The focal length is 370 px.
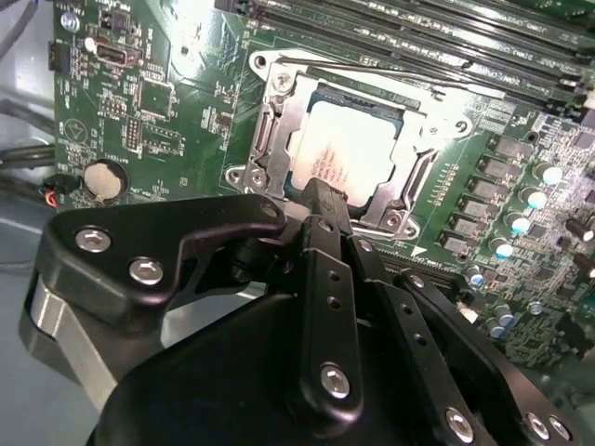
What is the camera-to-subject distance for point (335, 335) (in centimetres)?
7.5

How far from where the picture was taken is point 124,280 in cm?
6.8

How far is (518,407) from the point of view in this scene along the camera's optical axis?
8.2 cm

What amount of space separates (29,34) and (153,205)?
16.3 cm

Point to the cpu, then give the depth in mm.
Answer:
[349,153], 170 mm

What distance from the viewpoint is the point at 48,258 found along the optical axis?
0.223 ft

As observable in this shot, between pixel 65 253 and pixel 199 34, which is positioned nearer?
pixel 65 253

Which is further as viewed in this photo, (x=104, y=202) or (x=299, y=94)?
(x=104, y=202)

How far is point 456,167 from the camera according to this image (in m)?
0.175

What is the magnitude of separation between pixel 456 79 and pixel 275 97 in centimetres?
8.0

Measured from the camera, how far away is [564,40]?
0.147m

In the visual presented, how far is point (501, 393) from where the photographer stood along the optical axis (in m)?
0.087

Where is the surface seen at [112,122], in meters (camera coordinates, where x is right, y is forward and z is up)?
(-0.093, 0.185, 0.050)

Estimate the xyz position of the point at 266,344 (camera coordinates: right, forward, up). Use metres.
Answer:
(-0.006, 0.075, -0.025)

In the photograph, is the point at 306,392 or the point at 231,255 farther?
the point at 231,255

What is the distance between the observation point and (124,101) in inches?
7.08

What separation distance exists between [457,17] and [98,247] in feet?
0.513
